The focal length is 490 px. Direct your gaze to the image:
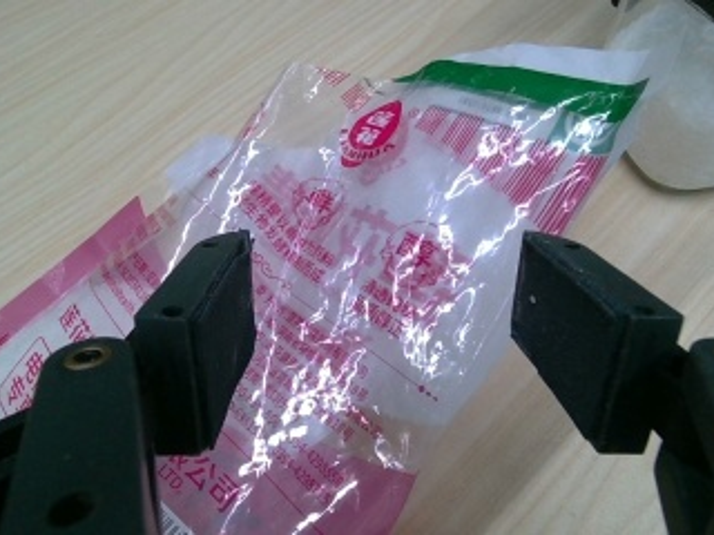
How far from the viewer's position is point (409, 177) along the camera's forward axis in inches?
5.89

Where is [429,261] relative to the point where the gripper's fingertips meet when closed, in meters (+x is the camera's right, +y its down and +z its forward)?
(0.011, -0.004, 0.028)

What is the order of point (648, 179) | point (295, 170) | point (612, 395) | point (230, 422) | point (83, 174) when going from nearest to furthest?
1. point (612, 395)
2. point (230, 422)
3. point (295, 170)
4. point (648, 179)
5. point (83, 174)

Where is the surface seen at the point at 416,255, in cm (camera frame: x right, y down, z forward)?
(1.7, -0.4, 14.1)

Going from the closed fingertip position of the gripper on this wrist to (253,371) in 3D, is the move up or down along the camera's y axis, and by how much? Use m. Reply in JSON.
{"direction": "down", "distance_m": 0.028}

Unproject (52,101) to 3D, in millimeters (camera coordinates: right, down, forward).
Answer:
(-172, -94, 270)

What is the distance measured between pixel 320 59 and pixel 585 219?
0.16 metres

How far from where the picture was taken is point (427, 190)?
14.6 centimetres

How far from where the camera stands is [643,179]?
7.75 inches

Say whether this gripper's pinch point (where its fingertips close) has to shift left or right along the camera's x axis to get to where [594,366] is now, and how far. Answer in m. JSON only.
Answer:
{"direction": "right", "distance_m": 0.027}

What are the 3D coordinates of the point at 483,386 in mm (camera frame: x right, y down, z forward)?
(42, 39, 160)

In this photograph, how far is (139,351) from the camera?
0.07 m

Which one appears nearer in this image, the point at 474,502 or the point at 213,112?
the point at 474,502

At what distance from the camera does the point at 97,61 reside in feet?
0.94

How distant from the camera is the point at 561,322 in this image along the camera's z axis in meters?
0.08

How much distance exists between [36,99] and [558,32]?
29.1 cm

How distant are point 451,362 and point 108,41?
0.30m

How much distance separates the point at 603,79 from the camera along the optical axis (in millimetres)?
137

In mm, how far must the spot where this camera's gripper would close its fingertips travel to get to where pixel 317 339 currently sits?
43

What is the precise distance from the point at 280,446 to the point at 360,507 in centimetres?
2.7

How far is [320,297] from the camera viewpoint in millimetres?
148

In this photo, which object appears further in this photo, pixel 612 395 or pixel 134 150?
pixel 134 150

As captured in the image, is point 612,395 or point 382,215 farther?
point 382,215

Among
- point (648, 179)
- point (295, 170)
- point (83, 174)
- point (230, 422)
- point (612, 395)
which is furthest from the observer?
point (83, 174)

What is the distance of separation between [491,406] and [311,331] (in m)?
0.06

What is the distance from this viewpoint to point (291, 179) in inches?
6.35

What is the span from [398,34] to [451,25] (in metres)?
0.03
